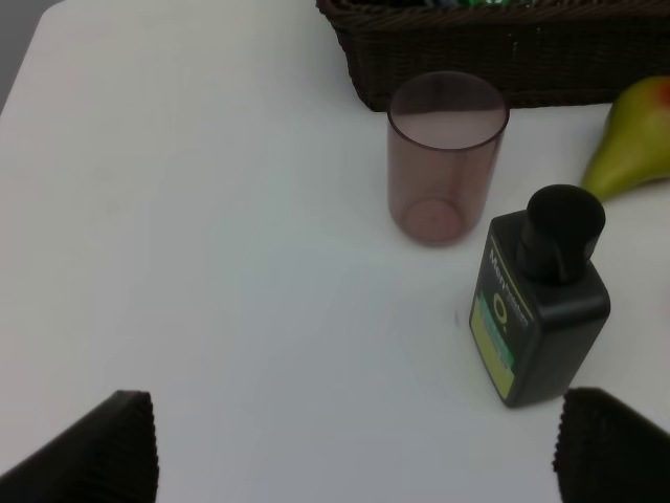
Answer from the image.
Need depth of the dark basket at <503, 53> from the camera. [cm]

42.8 centimetres

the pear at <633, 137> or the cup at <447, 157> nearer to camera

the cup

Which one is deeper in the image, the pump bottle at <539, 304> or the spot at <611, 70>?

the spot at <611, 70>

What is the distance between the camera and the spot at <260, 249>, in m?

0.413 metres

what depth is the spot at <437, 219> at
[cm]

38.5 centimetres

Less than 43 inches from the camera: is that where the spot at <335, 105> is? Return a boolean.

true

